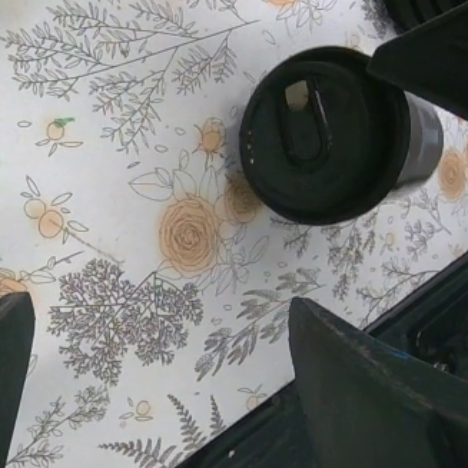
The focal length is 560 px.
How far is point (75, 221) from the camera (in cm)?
25.9
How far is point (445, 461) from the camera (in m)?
0.07
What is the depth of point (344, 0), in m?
0.37
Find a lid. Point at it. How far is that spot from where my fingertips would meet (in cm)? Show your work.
Where the fingertips would meet: at (158, 310), depth ≈ 14.9 cm
Lid: at (325, 129), depth ≈ 28.0 cm
Ahead = object depth - fingertip depth = 28.0 - 14.9 = 13.1 cm
Right of the fingertips ≈ 8.2 cm
Down from the fingertips ≈ -7.4 cm
Distance = √(ahead² + right² + down²) = √(13.1² + 8.2² + (-7.4)²) = 17.1 cm
